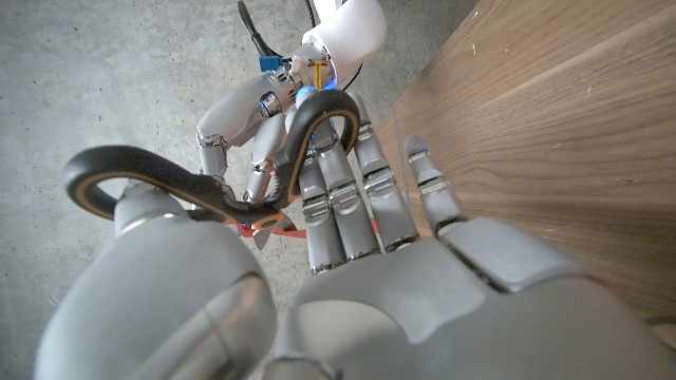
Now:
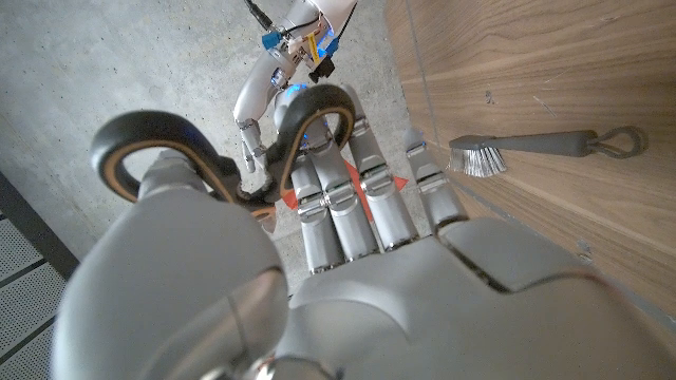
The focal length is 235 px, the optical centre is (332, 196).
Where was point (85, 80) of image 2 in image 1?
[62, 119]
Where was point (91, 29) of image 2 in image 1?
[94, 79]
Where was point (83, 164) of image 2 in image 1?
[12, 201]
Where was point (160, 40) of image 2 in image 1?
[158, 104]
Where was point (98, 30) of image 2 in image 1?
[101, 82]
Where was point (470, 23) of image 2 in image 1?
[457, 154]
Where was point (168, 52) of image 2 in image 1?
[163, 115]
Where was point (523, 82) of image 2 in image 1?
[519, 223]
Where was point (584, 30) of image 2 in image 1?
[594, 184]
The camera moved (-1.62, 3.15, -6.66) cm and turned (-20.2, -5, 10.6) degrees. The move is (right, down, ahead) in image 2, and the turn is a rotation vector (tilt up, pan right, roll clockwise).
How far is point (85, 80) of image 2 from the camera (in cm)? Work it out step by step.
Match in image 1: (62, 119)
Lens distortion: small, but non-square pixels can throw off triangulation
Depth by eye: about 83.1 cm
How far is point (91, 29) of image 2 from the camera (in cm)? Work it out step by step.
Match in image 1: (94, 79)
Lens distortion: small, but non-square pixels can throw off triangulation
Depth by eye: about 78.4 cm
